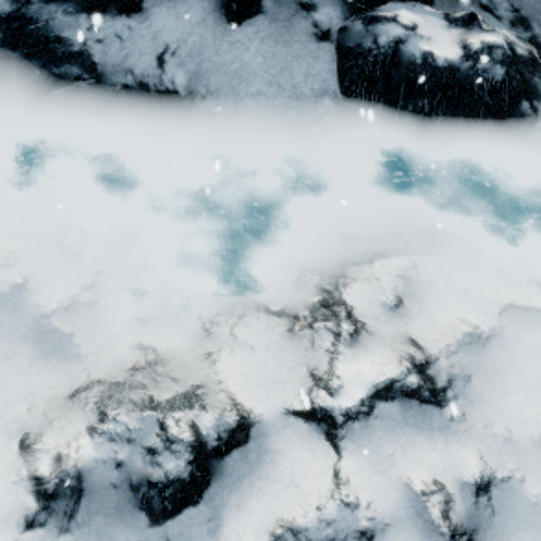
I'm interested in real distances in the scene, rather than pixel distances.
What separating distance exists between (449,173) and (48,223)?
362 cm

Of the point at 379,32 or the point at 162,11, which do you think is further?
the point at 379,32

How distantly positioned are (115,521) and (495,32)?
5.50 meters

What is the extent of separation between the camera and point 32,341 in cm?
366

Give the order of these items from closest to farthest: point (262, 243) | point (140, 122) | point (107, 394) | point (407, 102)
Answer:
point (107, 394) < point (262, 243) < point (140, 122) < point (407, 102)

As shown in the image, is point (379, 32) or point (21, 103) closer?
point (21, 103)

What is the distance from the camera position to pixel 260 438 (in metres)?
3.42

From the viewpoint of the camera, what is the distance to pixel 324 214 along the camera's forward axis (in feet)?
16.5

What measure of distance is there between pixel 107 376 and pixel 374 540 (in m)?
1.82

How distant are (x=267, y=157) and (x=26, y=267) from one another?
2.34 metres

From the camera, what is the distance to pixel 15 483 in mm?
3022

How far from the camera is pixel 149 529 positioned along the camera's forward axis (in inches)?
119

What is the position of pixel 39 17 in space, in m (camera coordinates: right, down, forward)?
(-2.12, -2.27, 5.38)

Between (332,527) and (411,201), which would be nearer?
(332,527)

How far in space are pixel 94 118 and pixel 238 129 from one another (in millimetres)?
1263

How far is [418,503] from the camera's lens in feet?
11.0

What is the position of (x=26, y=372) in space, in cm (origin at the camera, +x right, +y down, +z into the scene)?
(-154, 65, 353)

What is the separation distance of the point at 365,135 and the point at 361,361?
2.64 m

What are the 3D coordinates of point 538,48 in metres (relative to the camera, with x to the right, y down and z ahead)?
(2.74, -2.27, 6.68)

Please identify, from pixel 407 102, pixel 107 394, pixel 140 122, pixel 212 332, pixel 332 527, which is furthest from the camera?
pixel 407 102

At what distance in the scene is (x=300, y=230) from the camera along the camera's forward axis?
4.89 meters

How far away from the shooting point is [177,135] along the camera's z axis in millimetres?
5230

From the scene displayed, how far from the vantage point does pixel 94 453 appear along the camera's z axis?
3.12m
